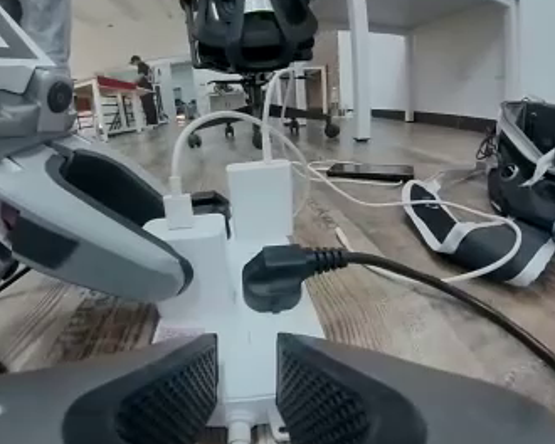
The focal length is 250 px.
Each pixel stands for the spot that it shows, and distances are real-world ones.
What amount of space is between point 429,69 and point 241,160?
1792 mm

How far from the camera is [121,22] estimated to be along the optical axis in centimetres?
428.1

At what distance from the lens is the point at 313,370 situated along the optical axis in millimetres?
85

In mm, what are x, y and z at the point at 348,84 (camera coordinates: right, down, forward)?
(827, -1527, 2611)

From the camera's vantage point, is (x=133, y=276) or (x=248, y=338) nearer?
(x=133, y=276)

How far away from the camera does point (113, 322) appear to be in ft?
0.543

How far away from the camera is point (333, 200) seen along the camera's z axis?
379mm

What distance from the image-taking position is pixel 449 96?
1.479 m

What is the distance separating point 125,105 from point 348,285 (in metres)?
5.380

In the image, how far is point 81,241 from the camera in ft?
0.269

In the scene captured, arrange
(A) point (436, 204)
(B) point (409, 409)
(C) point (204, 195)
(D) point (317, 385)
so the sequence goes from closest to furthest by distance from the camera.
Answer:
(B) point (409, 409) → (D) point (317, 385) → (C) point (204, 195) → (A) point (436, 204)

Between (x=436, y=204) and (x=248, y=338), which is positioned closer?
(x=248, y=338)

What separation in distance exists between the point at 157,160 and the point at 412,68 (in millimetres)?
2059

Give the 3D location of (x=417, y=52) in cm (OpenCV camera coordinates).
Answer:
(112.1, -129.2, 163.9)

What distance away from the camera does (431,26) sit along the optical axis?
4.606 feet

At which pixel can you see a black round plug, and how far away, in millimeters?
[276,278], 135 millimeters

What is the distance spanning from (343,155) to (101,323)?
690mm

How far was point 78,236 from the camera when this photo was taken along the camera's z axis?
81 mm
